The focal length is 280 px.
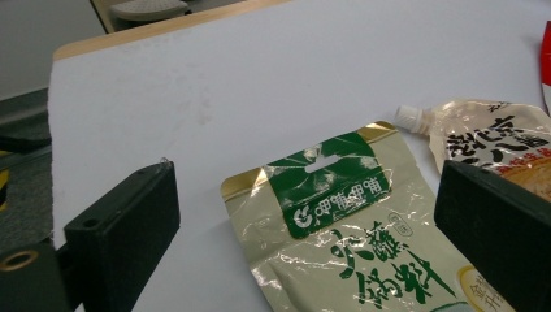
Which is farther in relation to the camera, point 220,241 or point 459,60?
point 459,60

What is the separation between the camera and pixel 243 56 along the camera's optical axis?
31.5 cm

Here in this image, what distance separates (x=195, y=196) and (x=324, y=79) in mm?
170

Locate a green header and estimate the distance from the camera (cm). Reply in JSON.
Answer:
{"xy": [325, 195], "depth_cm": 17.7}

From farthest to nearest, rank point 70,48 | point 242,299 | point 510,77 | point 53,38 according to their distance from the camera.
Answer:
point 53,38 → point 70,48 → point 510,77 → point 242,299

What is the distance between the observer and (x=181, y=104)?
26.2 cm

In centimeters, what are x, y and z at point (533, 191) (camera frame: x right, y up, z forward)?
(15.5, -2.1, 16.8)

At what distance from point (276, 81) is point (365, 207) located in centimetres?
15.7

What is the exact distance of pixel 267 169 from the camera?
0.17 m

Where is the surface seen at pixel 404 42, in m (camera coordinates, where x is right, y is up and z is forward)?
(0.150, 0.132, 0.326)

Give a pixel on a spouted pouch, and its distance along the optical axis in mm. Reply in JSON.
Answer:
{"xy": [493, 137], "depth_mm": 209}

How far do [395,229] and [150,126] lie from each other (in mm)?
209

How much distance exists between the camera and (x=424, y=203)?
188 millimetres

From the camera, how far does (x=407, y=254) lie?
0.17m

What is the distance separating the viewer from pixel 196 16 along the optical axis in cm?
42.9

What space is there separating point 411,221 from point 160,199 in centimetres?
15.8

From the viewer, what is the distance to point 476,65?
291 mm

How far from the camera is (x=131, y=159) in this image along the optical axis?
22.0cm

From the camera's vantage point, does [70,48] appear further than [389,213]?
Yes
